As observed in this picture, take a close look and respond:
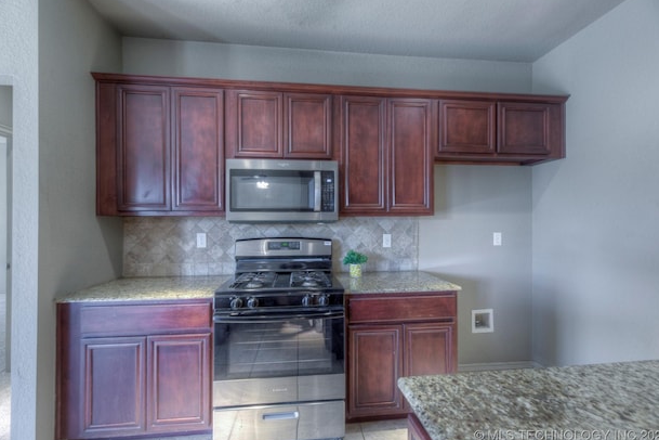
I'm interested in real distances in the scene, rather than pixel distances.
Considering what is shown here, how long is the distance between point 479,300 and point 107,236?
3.16 m

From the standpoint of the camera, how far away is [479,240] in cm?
281

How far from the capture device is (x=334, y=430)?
1927 mm

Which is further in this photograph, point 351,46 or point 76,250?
point 351,46

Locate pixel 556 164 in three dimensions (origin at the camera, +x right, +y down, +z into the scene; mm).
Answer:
(1941, -478, 2602)

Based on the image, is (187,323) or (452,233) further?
(452,233)

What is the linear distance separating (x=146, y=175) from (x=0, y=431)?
1.87m

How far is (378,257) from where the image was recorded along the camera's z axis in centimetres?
269

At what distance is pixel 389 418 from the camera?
2126 millimetres

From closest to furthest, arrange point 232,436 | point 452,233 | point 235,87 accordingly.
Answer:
point 232,436 < point 235,87 < point 452,233

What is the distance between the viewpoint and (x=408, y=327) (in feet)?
6.85

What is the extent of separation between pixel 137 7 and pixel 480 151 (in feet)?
9.06

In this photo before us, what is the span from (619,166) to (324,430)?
265 centimetres

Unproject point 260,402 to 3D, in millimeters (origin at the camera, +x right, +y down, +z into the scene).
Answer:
(-429, 1129, 1879)

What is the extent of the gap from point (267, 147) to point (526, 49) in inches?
94.8

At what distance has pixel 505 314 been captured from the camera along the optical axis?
2828mm

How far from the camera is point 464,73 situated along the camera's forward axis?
2816mm

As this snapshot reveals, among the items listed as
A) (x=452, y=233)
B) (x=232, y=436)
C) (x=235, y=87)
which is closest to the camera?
(x=232, y=436)

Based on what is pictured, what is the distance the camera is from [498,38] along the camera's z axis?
2.47 metres

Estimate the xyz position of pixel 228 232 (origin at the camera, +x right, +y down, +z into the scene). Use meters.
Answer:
(-0.85, 0.10, 2.53)

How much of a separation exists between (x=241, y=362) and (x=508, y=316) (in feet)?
7.86

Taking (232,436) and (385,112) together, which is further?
(385,112)

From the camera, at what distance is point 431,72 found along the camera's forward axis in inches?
109
